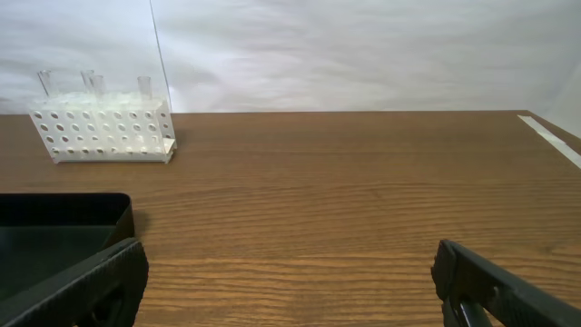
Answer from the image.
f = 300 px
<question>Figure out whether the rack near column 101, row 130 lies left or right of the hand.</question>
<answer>Left.</answer>
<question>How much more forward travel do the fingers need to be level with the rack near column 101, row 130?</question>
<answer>Approx. 29.6 cm.</answer>
